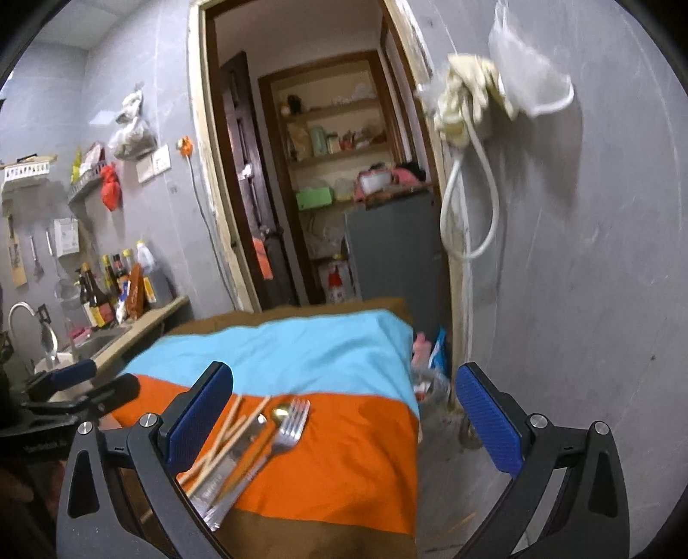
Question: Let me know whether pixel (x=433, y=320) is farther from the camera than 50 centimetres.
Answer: yes

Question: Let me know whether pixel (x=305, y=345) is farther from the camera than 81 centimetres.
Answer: no

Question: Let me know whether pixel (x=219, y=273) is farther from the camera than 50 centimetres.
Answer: yes

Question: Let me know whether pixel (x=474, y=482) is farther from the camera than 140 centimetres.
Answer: no

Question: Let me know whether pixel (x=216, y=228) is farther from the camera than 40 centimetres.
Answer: yes

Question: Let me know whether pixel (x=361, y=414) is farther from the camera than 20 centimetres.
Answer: yes

